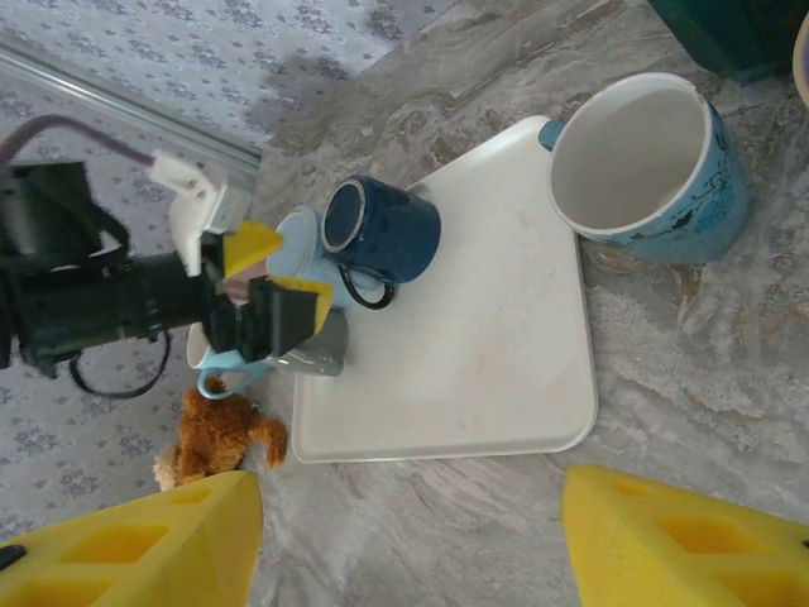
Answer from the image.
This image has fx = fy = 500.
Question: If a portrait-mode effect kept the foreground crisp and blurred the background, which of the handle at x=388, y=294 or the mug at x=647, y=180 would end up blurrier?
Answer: The handle.

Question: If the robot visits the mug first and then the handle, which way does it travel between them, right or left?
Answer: Left.

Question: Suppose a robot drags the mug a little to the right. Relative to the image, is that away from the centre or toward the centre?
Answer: Away from the centre.

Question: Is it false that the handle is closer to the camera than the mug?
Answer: Yes.

